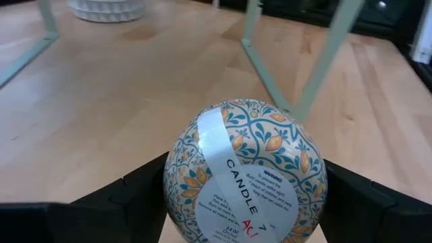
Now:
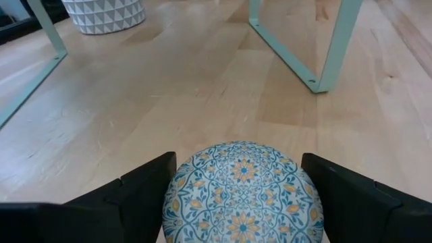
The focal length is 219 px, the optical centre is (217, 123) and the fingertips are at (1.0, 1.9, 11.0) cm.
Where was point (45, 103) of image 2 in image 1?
[31, 86]
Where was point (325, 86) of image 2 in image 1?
[296, 117]
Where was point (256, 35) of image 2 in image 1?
[245, 56]
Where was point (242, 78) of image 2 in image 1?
[227, 97]
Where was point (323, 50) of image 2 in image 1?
[301, 84]
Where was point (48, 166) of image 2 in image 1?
[31, 151]
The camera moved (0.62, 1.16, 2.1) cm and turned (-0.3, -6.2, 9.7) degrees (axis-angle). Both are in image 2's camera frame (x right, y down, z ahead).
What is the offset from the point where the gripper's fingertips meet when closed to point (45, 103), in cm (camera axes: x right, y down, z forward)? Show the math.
Same point in image 1: (31, 86)
Lens distortion: small
Without the rotation = (31, 86) rotated by (0.3, 6.2, -9.7) degrees = (65, 115)
Parallax in x = 65 - 45 = 20 px
Pixels from centre = 65 - 217 = -152 px
Depth = (focal length × move right - pixels from centre × move ahead) / parallax = (219 × 0.62 - (-152) × 2.1) / 20 = (135.78 - (-319.2)) / 20 = 454.98 / 20 = 22.7 cm
Right of the camera ≈ -18.1 cm
Down from the camera ≈ -2.1 cm
Offset = (right, down, depth) - fingertips = (-18.1, -2.1, 22.7) - (1.0, 1.9, 11.0) = (-19.1, -4.0, 11.7) cm
Between the fingers? no
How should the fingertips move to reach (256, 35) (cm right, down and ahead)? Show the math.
Same point in image 1: (245, 56)
Lens distortion: small
Without the rotation = (245, 56) rotated by (0.3, 6.2, -9.7) degrees = (257, 48)
Parallax in y = 48 - 35 = 13 px
Pixels from centre = 48 - 123 = -75 px
Depth = (focal length × move down - pixels from centre × move ahead) / parallax = (219 × 1.16 - (-75) × 2.1) / 13 = (254.04 - (-157.5)) / 13 = 411.54 / 13 = 31.7 cm
Right of the camera ≈ 5.6 cm
Down from the camera ≈ -12.9 cm
Offset = (right, down, depth) - fingertips = (5.6, -12.9, 31.7) - (1.0, 1.9, 11.0) = (4.6, -14.8, 20.7) cm
Between the fingers? no
